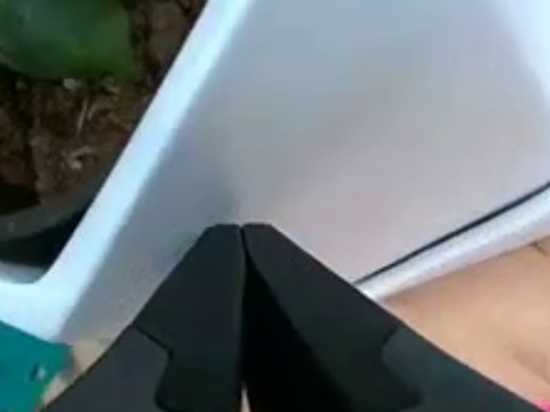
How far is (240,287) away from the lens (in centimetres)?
8.5

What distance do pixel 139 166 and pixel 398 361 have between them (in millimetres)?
39

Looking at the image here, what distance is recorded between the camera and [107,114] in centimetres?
11.9

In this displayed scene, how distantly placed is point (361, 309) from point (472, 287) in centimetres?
13.7

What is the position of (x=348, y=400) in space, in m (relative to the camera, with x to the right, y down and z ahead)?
(0.005, 0.015, 0.065)

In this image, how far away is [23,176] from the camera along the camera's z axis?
0.12 metres

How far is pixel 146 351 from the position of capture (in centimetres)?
7.0

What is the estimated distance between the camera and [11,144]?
0.13 metres

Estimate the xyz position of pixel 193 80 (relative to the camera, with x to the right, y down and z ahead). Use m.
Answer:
(-0.009, -0.014, 0.085)

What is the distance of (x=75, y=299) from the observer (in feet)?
0.35

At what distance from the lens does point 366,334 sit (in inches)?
3.02

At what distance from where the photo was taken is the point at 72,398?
0.204ft

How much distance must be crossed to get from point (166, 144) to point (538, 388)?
0.459 feet

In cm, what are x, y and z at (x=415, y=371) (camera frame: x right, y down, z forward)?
(1.1, 1.3, 7.0)

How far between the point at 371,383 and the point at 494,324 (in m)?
0.15

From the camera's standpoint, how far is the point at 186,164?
3.76 inches
